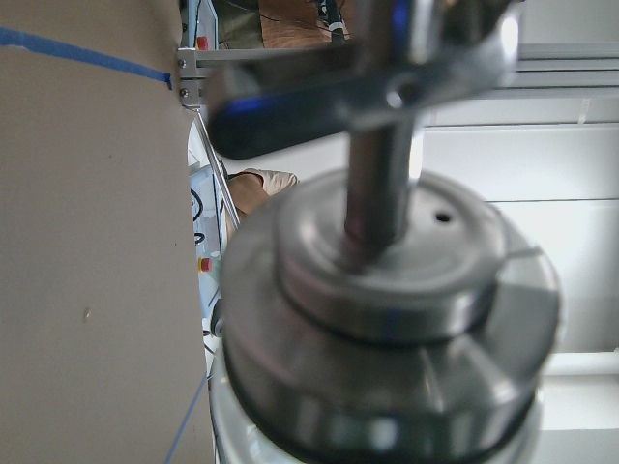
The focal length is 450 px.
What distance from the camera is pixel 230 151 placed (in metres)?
0.095

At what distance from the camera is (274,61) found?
9.7cm

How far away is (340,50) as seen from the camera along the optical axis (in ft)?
0.326

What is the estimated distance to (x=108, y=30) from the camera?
0.358 m

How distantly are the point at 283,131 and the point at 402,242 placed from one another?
0.050 metres

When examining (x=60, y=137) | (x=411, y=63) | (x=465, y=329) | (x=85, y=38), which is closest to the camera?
(x=411, y=63)

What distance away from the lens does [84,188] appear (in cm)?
31.6

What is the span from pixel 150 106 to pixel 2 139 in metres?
0.223

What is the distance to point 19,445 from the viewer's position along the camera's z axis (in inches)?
9.53

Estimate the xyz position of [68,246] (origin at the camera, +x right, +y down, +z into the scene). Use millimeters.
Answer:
(-160, 11, 294)

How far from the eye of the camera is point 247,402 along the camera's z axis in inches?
4.90

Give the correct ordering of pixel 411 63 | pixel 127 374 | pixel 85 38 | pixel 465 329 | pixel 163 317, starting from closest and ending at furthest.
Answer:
pixel 411 63 → pixel 465 329 → pixel 85 38 → pixel 127 374 → pixel 163 317

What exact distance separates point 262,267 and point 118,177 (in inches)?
11.23

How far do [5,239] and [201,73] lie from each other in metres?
0.341

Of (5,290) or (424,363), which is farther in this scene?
(5,290)

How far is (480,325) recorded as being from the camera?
12.0 cm

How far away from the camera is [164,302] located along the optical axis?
47.6 cm

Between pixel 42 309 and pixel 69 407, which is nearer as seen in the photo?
pixel 42 309

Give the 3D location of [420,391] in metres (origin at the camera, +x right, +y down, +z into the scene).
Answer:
(0.027, 0.039, 0.108)

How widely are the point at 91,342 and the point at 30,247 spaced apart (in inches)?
3.83

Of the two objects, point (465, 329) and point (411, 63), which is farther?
point (465, 329)

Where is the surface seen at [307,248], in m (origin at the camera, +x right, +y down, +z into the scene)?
(-0.001, 0.005, 0.123)

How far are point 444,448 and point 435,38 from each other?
96 millimetres
